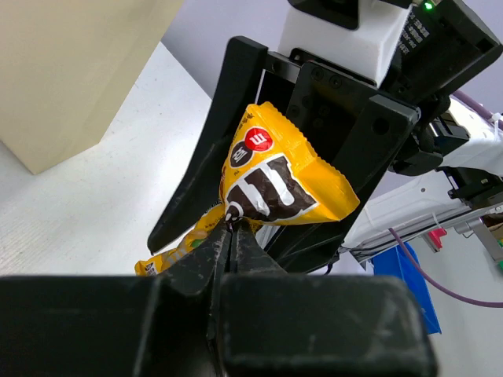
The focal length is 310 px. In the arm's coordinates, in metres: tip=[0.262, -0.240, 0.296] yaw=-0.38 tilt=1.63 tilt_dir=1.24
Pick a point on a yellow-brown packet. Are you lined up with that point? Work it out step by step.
Yellow-brown packet: at (277, 182)
Going straight down, the gripper lands at: (42, 350)
Offset right in the image ≈ -0.007 m, after correcting for the viewing angle (in raw pixels, the point is right of the landing spot)
Offset up in the image ≈ -0.001 m
Image right, in the arm's axes = (cos(yaw), sin(yaw)) = (cos(-0.38), sin(-0.38)) = (0.929, -0.371)
Image up, in the arm's axes = (-sin(yaw), cos(yaw)) = (0.371, 0.929)
Move = offset right × image right + offset up × image up = -0.007 × (0.929, -0.371) + (-0.001) × (0.371, 0.929) = (-0.007, 0.002) m
Goal = tip + move = (0.262, -0.240) + (-0.007, 0.002) = (0.255, -0.238) m
Length of the move = √((-0.007)² + 0.002²) = 0.007 m
Lined up (within 0.02 m)? 0.007 < 0.02, so yes
